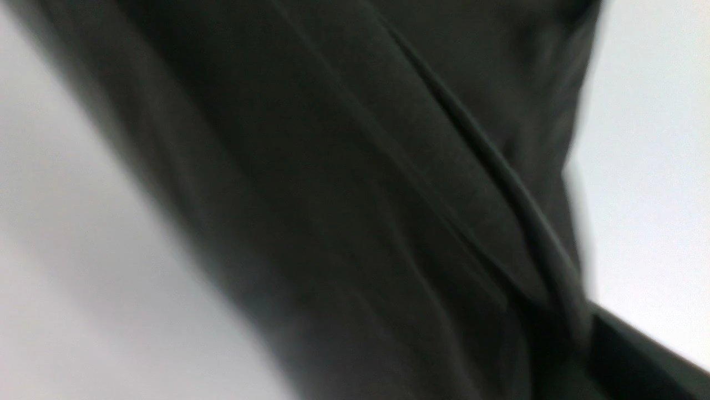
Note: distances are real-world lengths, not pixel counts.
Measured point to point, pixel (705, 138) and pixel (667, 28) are 0.086 m apart.
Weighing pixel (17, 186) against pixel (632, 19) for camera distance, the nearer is pixel (17, 186).
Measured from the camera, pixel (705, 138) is 0.363 m away.
